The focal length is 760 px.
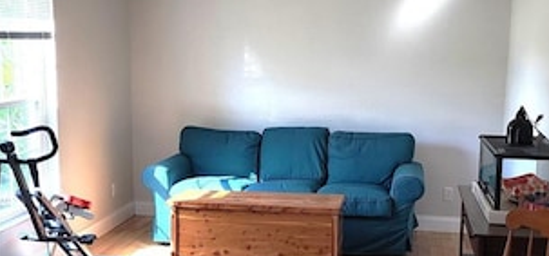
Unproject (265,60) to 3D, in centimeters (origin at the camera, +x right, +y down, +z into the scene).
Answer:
(-7, -54, 618)

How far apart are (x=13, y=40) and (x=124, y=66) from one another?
64.8 inches

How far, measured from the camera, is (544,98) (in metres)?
4.09

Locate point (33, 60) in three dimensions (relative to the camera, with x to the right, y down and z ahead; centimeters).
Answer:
(-156, -43, 492)

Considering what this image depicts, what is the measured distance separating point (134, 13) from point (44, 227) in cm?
251

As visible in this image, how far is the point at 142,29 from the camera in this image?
635 centimetres

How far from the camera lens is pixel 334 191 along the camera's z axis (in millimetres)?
5348

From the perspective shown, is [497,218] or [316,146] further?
[316,146]

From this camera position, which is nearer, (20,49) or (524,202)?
(524,202)

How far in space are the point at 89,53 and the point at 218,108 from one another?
1206 millimetres

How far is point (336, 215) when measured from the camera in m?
4.64

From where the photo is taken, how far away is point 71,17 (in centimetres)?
530

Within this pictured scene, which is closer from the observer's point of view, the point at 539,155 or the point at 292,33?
the point at 539,155

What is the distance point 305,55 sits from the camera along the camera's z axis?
6.11 meters

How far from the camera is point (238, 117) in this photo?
628cm

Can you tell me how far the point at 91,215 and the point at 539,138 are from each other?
286cm

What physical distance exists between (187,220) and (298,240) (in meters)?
0.72

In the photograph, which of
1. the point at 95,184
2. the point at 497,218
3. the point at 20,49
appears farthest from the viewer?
the point at 95,184

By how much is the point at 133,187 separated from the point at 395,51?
2498 millimetres

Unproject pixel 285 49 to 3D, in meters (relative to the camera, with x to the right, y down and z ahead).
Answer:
(0.09, -0.63, 6.14)

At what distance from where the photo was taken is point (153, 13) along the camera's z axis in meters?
6.31

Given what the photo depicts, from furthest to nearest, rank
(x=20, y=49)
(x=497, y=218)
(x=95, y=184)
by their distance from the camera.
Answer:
1. (x=95, y=184)
2. (x=20, y=49)
3. (x=497, y=218)

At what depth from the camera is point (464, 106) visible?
5925 millimetres
